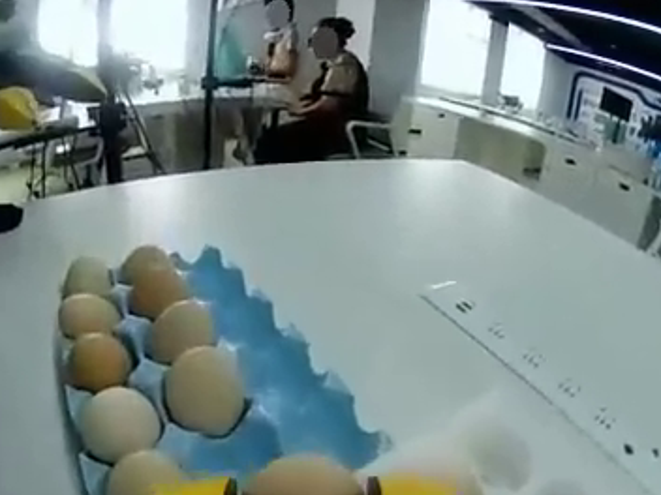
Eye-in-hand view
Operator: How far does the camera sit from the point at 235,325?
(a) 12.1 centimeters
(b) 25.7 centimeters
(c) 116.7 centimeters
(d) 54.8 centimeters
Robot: b
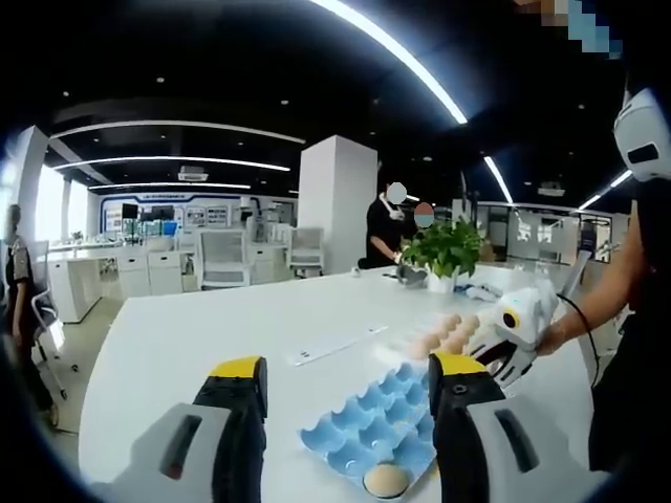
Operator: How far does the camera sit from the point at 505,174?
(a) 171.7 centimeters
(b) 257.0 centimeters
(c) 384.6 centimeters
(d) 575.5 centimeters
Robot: c
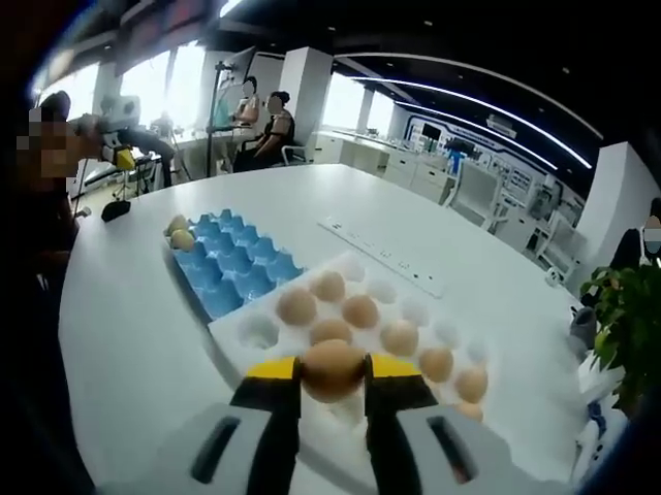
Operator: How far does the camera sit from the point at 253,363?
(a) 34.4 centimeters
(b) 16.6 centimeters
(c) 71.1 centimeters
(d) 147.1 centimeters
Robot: b
